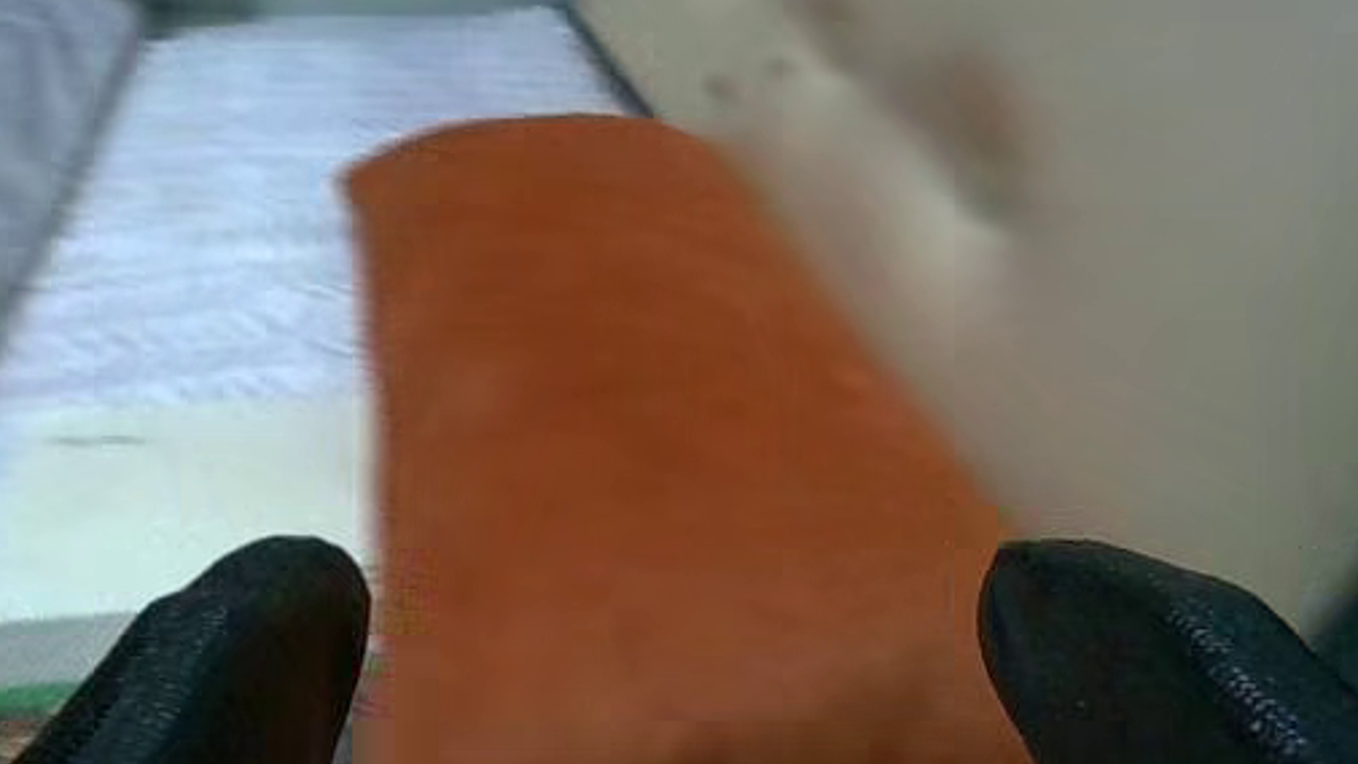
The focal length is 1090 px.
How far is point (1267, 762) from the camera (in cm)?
6.5
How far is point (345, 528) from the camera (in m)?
0.488
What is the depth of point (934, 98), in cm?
46.8
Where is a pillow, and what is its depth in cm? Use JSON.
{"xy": [692, 547], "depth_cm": 34.6}
